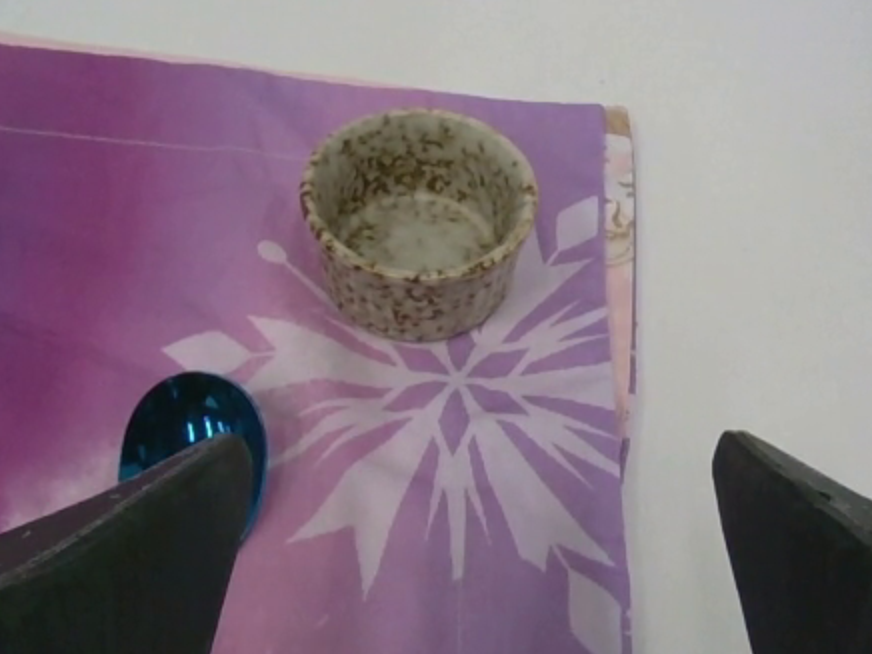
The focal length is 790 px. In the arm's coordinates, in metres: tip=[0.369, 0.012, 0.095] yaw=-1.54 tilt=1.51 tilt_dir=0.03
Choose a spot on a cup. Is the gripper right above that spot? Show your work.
Cup: at (421, 219)
Going straight down, the gripper lands at: (460, 588)
Error right in the picture: about -0.019 m
Error up in the picture: about 0.130 m
Picture right, in the arm's axes = (cos(yaw), sin(yaw)) = (cos(-1.54), sin(-1.54)) = (0.031, -1.000)
Picture up, in the arm's axes = (-sin(yaw), cos(yaw)) = (1.000, 0.031)
Move = error right * picture right + error up * picture up = -0.019 * (0.031, -1.000) + 0.130 * (1.000, 0.031) = (0.129, 0.023) m
Goal = tip + move = (0.369, 0.012) + (0.129, 0.023) = (0.498, 0.035) m
Distance to move = sqrt(0.129^2 + 0.023^2) = 0.131 m
Lined up (within 0.02 m)? 0.131 >= 0.02, so no
